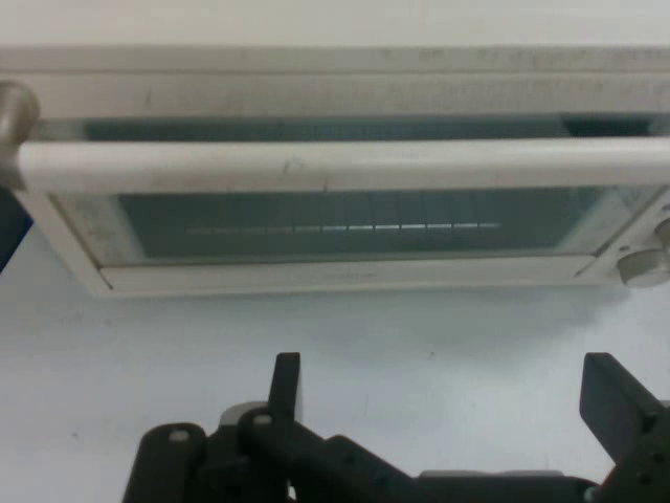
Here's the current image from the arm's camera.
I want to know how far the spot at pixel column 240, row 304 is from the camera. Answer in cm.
56.9 cm.
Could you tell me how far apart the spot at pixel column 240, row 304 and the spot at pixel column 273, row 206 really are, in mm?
159 mm.
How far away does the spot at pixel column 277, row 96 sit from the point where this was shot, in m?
0.321 m.
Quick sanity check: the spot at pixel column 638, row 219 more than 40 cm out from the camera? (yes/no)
Yes.
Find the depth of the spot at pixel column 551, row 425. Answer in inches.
21.4 in.
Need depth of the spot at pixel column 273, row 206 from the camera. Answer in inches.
17.2 in.
